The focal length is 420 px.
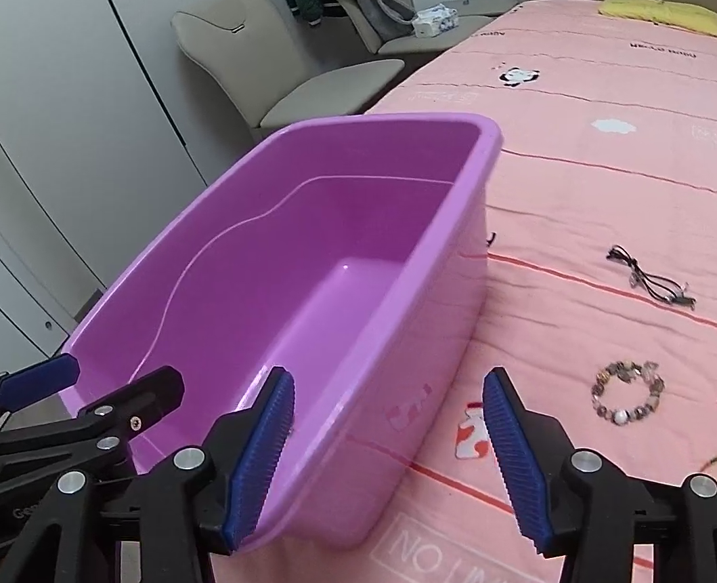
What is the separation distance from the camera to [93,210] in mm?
1118

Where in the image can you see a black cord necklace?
[650,282]

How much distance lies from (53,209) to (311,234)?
3.443 feet

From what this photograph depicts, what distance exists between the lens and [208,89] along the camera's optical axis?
49.96 inches

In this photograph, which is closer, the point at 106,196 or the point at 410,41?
the point at 106,196

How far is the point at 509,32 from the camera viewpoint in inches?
41.42

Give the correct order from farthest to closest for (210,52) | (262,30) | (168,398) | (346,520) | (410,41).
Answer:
(410,41) → (262,30) → (210,52) → (346,520) → (168,398)

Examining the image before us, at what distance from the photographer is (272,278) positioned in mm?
451

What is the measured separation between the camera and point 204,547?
2.41 inches

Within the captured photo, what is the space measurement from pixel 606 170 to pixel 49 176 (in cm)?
139.1

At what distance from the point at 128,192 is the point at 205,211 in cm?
105.5

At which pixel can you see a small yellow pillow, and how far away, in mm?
[664, 7], 889 mm

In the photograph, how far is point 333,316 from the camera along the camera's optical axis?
1.551ft

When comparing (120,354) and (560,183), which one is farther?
(560,183)

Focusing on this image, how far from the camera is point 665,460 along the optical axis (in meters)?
0.242

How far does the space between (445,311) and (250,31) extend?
4.305ft

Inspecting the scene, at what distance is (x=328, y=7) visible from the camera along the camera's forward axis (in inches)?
53.17

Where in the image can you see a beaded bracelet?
(627, 394)

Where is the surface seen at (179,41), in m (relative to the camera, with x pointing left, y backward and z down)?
(0.549, -0.994, -0.735)

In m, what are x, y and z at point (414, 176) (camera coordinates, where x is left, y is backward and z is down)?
(-0.053, -0.392, -0.111)
